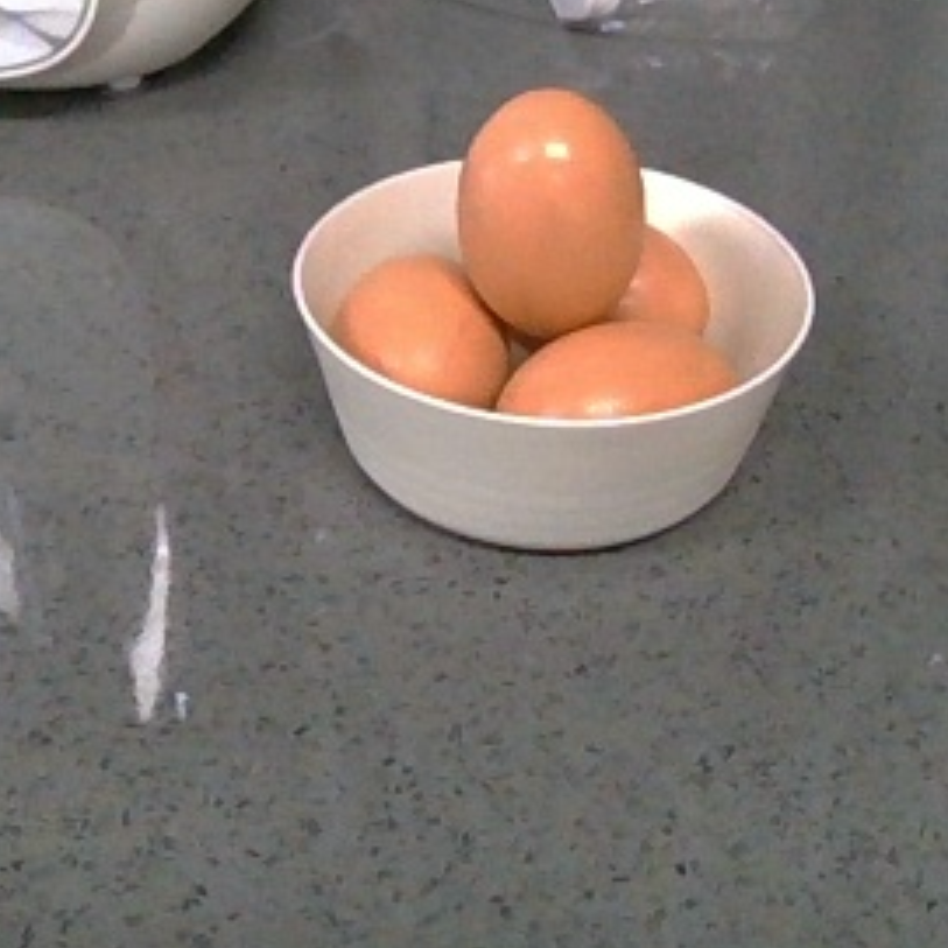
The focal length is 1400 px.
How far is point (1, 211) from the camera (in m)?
0.446
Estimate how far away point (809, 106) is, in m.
0.528
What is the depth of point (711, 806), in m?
0.251
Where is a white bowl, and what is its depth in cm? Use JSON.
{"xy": [529, 484], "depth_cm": 28.7}
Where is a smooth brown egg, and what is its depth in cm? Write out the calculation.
Pixel: (599, 372)
Endpoints: (515, 370), (732, 370)
Size in the image = 732 - 515 = 217 px
Real size ≈ 4.7 cm
Depth = focal length * real size / size in the image = 1400 * 4.7 / 217 = 30.3 cm
